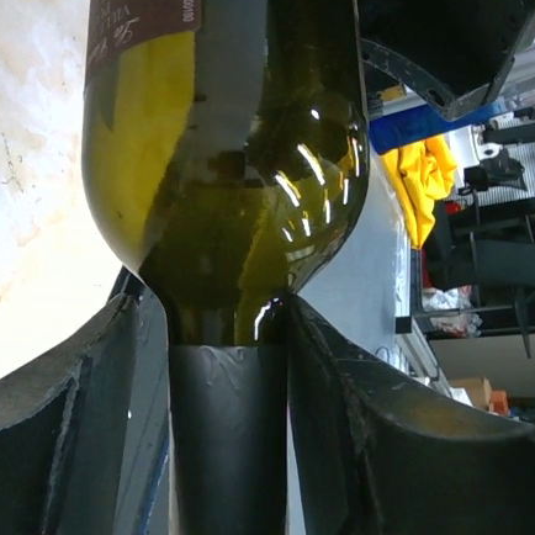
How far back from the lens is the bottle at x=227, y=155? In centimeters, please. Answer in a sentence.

From the viewpoint of this photo, the bottle at x=227, y=155 is 11.1 centimeters away.

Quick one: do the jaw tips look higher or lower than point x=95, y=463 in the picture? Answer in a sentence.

In the picture, the jaw tips appear higher than point x=95, y=463.

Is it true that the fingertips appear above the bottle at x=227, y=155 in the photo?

No.

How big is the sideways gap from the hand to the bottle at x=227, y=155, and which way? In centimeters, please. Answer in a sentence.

The side offset from the fingertips to the bottle at x=227, y=155 works out to 0.4 centimeters to the right.

